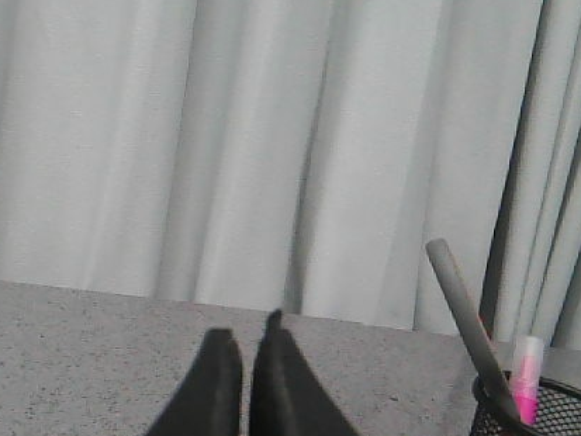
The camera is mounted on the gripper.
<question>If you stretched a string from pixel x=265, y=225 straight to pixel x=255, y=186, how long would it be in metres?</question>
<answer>Roughly 0.04 meters</answer>
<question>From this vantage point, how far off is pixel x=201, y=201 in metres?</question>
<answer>Roughly 0.67 meters</answer>
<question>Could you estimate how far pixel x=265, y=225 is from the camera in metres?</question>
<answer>Roughly 0.68 meters</answer>
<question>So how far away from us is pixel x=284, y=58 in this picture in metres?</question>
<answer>Roughly 0.64 meters</answer>
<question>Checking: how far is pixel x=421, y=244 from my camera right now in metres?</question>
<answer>Roughly 0.75 meters</answer>
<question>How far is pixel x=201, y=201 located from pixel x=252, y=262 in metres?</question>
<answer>Roughly 0.08 meters</answer>
